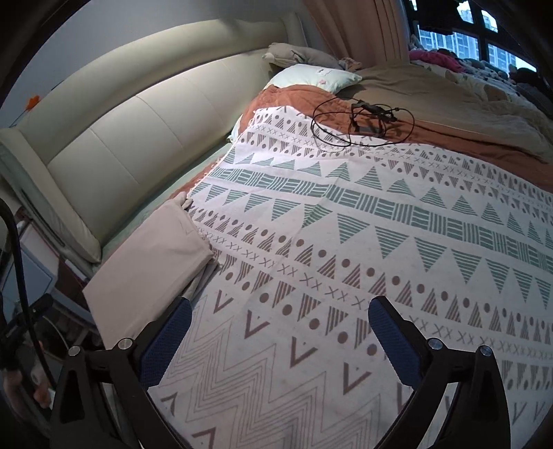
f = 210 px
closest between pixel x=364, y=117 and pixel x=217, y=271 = pixel x=217, y=271
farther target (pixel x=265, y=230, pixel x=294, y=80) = pixel x=294, y=80
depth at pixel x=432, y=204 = 36 cm
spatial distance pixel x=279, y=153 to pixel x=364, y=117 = 35 cm
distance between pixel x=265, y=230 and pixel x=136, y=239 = 34 cm
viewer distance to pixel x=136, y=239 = 45 cm
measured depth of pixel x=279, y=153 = 65 cm
